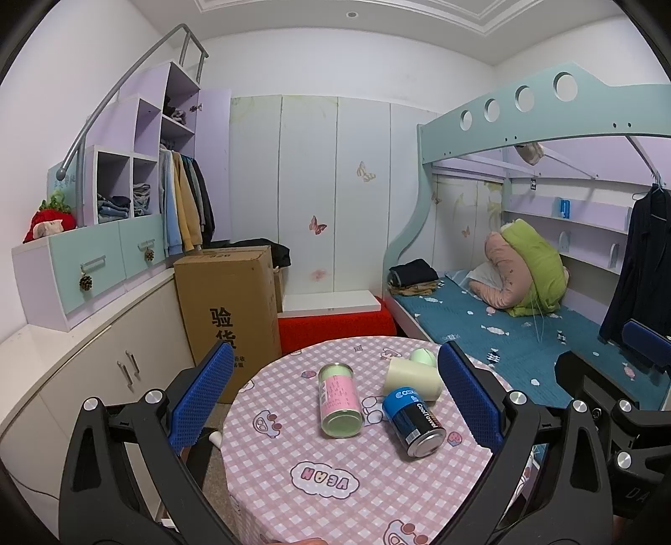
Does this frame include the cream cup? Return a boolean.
true
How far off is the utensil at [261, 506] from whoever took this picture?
I can't tell, because I don't see any utensil.
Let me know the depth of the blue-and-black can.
I'd say 1.0 feet.
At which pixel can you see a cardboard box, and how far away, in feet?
[229, 310], 3.6 feet
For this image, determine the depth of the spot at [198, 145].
The depth is 4.6 feet.
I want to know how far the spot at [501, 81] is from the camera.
Roughly 5.3 feet from the viewpoint.
